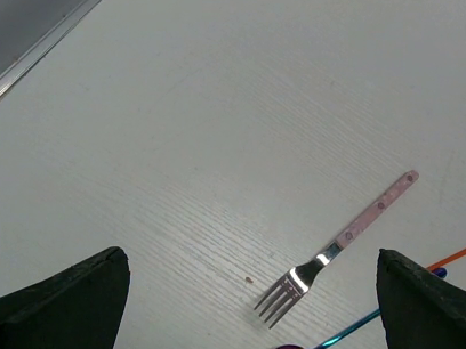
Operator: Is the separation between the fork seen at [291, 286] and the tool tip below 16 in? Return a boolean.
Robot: true
